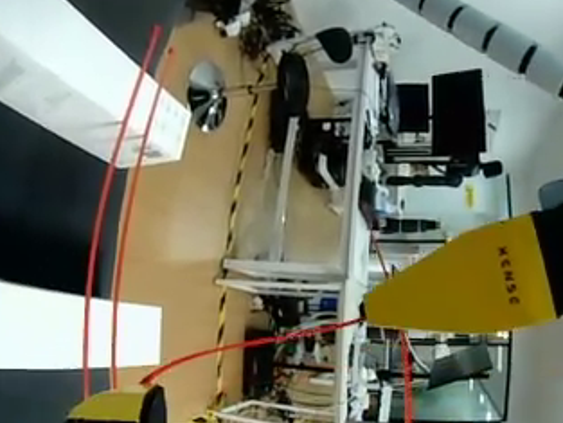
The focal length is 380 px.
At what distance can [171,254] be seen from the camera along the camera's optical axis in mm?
1704

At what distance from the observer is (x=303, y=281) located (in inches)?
76.35

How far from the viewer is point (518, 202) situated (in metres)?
4.981

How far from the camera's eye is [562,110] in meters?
3.310

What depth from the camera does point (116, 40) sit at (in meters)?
0.434

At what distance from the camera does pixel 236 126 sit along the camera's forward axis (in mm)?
2252

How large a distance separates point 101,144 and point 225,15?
4.565 ft

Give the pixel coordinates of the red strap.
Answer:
[407, 413]

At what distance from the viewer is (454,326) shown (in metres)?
0.083

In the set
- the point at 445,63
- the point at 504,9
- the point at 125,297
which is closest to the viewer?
the point at 125,297

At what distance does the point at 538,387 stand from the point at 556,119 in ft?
11.148

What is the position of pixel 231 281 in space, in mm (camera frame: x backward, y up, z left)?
(-1997, -366, 277)

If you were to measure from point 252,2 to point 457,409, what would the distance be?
5831mm

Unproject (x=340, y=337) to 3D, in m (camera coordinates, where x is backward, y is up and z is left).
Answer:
(-1.659, -0.576, -0.256)

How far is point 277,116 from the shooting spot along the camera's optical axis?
8.951ft

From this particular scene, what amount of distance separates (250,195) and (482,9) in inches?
88.56

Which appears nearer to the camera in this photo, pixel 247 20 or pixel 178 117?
pixel 178 117

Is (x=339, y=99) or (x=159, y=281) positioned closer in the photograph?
(x=159, y=281)
